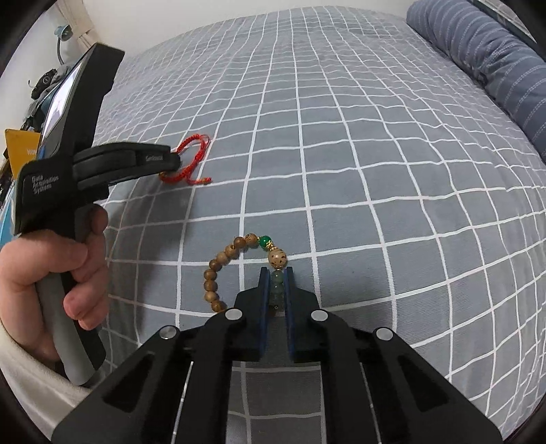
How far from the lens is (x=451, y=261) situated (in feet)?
0.38

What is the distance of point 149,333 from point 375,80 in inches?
17.40

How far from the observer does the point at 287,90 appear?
0.26m

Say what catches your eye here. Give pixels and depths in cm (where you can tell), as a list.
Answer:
- wooden bead bracelet (235, 259)
- bedspread (375, 170): 16.4 cm

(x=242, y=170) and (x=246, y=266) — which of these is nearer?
(x=246, y=266)

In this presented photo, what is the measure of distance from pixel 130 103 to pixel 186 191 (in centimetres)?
48.2

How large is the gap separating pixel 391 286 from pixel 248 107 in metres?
0.26

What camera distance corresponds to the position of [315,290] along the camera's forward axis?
125 mm

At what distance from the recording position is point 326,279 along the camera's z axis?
0.418 ft

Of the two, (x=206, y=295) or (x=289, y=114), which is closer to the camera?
(x=206, y=295)

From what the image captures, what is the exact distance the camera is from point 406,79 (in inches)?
10.45

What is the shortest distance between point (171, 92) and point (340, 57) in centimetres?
37.2

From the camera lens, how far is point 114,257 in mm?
161

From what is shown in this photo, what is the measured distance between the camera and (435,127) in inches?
7.35

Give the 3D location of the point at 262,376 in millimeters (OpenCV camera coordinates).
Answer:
(-10, 95, 105)

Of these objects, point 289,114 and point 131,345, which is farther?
point 289,114

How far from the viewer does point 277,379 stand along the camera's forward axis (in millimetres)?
103

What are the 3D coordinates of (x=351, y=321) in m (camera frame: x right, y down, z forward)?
(0.044, 0.060, 0.113)
